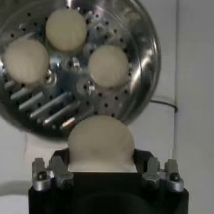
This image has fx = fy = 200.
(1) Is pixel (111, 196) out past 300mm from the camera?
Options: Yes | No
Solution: No
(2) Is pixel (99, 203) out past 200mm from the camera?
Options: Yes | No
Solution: No
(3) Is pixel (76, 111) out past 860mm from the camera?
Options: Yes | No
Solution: No
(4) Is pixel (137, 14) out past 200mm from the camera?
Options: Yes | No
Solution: Yes
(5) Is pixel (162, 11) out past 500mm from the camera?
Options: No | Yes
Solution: Yes
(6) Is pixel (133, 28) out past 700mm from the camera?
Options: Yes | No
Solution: No
